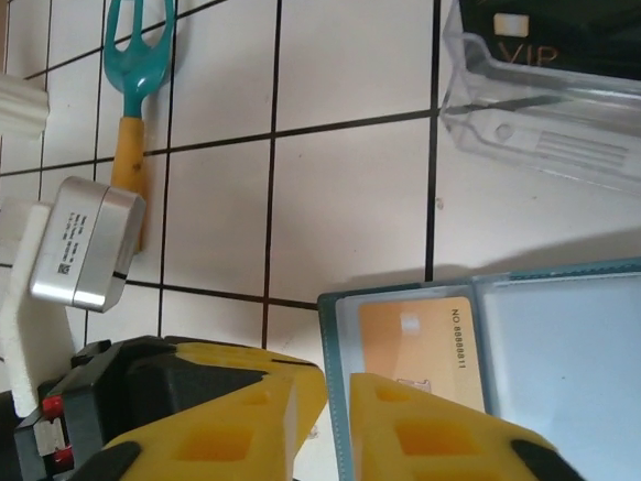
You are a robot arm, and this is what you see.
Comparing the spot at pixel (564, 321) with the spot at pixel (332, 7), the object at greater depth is the spot at pixel (332, 7).
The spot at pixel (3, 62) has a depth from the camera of 51 centimetres.
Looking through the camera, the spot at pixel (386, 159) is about 22 centimetres away.
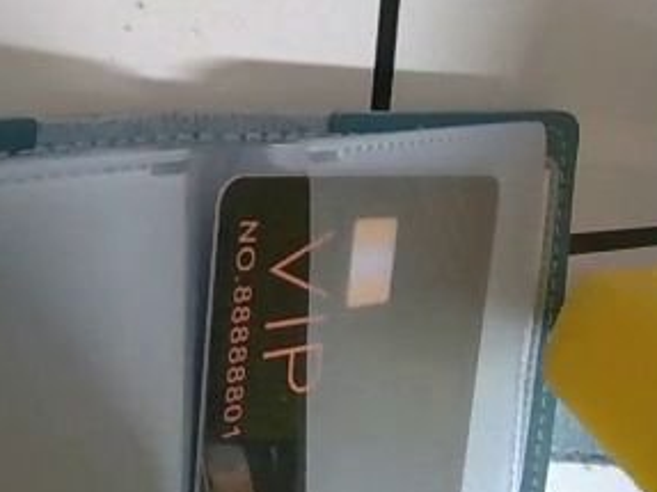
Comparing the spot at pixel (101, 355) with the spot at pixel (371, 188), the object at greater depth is the spot at pixel (371, 188).
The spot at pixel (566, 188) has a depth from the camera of 15 centimetres.
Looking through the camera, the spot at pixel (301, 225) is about 9 centimetres away.
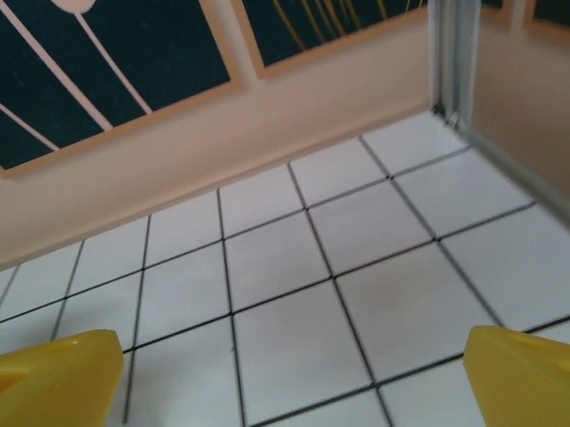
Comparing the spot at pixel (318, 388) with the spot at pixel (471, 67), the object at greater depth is the spot at pixel (471, 67).
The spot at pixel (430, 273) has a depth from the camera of 30 centimetres.
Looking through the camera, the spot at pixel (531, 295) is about 26 centimetres away.
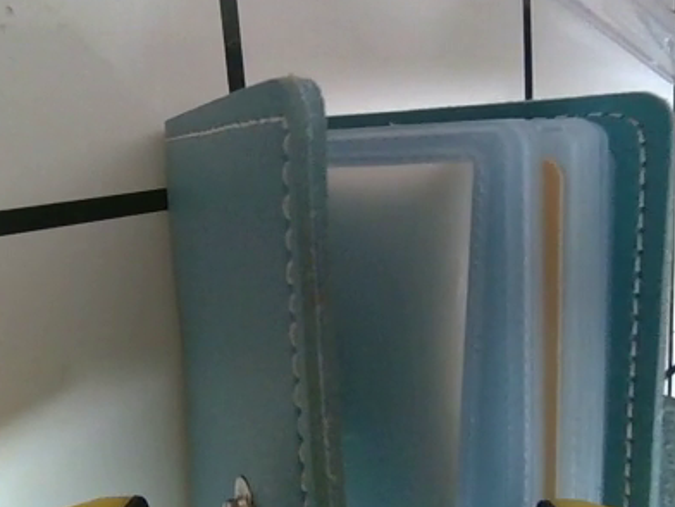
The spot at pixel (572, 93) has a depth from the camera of 21 centimetres.
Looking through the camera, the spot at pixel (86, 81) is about 11 centimetres away.
